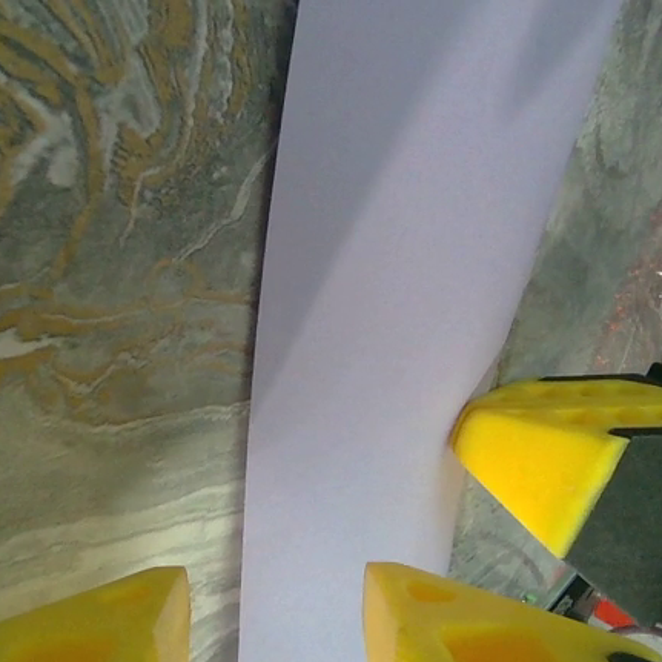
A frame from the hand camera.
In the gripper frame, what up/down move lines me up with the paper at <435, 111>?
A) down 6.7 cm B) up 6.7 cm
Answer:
B) up 6.7 cm
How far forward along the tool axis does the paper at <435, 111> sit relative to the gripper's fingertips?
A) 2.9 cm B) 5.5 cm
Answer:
B) 5.5 cm
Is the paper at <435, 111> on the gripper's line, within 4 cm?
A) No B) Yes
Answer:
A) No
